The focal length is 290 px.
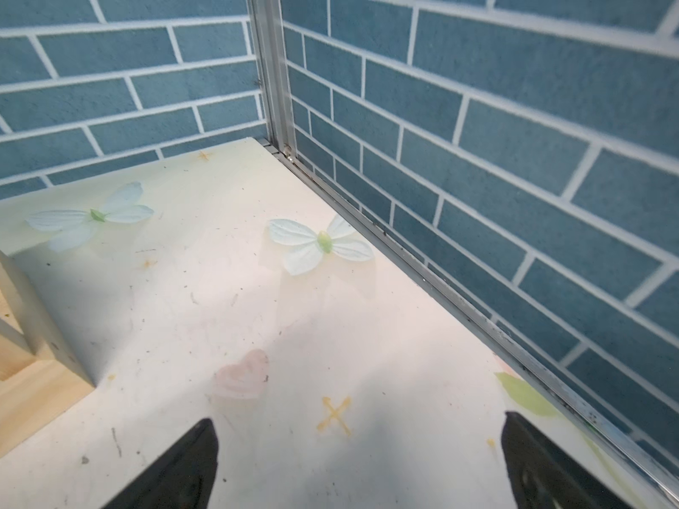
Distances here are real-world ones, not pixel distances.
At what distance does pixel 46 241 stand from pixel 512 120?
1.394ft

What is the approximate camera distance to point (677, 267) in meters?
0.152

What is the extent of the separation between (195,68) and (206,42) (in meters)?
0.031

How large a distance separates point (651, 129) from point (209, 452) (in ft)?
0.799

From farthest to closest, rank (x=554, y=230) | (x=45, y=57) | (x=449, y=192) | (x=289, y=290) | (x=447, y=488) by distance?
(x=45, y=57) > (x=449, y=192) > (x=289, y=290) > (x=554, y=230) > (x=447, y=488)

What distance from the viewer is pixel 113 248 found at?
0.937 ft

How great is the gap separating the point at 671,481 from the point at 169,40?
0.579 metres

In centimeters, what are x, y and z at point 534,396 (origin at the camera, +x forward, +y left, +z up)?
(19.1, -13.7, -9.3)

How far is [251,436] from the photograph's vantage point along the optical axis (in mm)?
173

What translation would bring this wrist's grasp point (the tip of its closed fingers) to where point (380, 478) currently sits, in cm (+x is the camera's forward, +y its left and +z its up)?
(6.5, -1.9, -6.6)

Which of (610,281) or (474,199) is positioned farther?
(474,199)

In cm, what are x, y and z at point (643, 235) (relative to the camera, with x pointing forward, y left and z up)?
(16.0, -18.0, 1.0)

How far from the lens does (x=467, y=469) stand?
0.162m

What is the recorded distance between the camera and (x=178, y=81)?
374 millimetres

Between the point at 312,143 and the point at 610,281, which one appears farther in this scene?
the point at 312,143

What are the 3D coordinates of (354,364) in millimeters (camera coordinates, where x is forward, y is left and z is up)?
(207, -12, -75)

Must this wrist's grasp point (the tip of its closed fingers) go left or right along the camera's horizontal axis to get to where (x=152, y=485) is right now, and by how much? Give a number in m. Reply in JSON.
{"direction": "left", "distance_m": 0.049}

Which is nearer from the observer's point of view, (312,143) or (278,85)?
(278,85)

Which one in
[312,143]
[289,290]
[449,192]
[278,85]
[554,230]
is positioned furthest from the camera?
[312,143]

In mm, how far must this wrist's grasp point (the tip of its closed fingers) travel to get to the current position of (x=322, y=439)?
96

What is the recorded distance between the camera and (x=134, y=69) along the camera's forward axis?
13.70 inches

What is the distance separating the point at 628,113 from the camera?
0.151 meters

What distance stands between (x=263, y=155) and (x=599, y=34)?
380 millimetres

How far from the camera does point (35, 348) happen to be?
6.59 inches

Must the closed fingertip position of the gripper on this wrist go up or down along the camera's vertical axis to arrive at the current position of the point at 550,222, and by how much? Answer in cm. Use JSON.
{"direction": "up", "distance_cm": 7.6}

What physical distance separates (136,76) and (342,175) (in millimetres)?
272

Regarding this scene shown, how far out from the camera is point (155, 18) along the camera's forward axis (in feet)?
1.094
